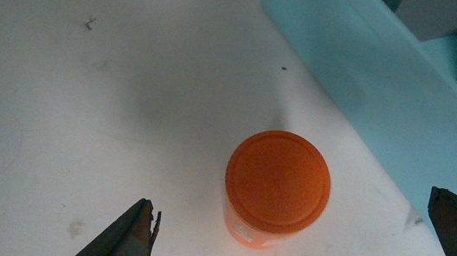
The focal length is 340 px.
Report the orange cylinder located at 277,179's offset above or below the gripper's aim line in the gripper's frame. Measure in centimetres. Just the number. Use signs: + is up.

-2.4

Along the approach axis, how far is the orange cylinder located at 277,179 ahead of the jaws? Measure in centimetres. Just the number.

4.0

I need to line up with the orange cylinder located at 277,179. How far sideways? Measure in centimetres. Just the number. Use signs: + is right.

0.4

